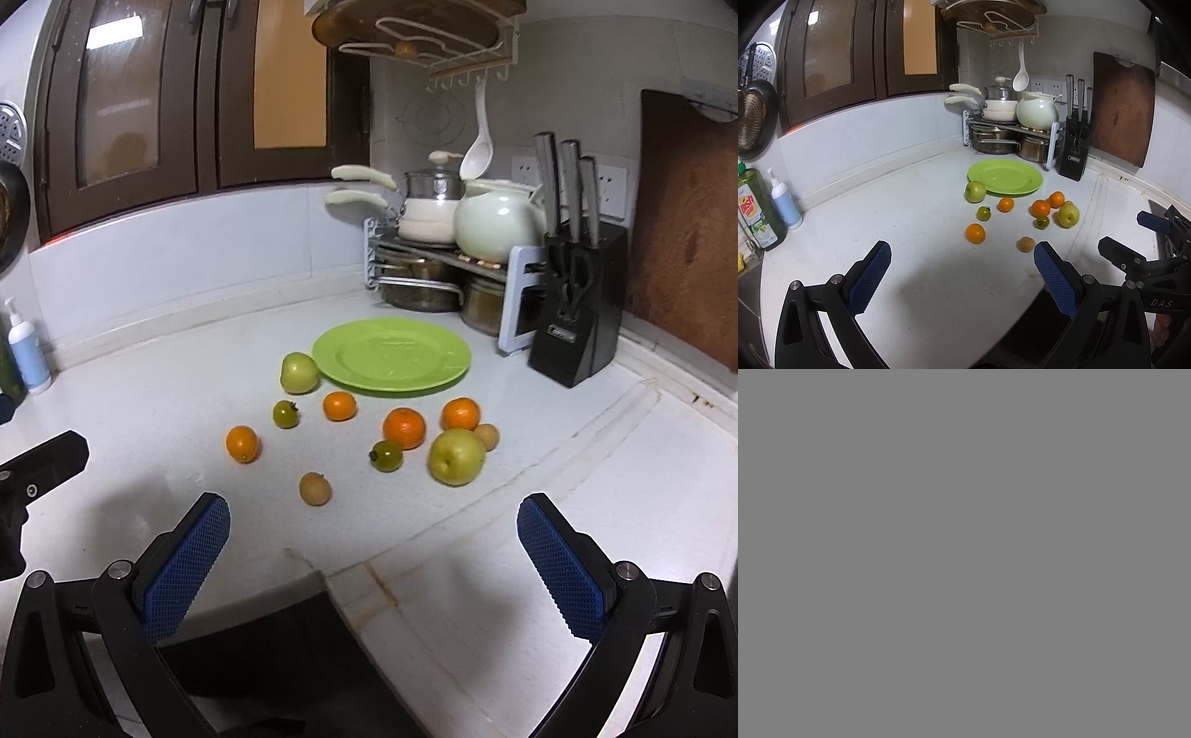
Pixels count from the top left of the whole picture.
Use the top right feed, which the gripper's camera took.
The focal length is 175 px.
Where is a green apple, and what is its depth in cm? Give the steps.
Pixel: (975, 192)
Edges: (973, 203), (978, 181)
Size in pixels = sqrt((978 - 973)^2 + (203 - 181)^2) = 23 px
Actual size ≈ 5.0 cm
Depth = focal length * actual size / size in pixels = 175 * 5.0 / 23 = 38.0 cm
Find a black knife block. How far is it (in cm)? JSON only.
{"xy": [1075, 153], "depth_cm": 46.9}
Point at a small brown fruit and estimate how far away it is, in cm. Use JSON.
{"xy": [1025, 244], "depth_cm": 27.6}
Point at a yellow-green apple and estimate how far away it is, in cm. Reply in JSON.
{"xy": [1068, 215], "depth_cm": 30.4}
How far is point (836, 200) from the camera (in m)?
0.437
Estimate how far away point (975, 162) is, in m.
0.626
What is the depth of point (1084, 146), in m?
0.436
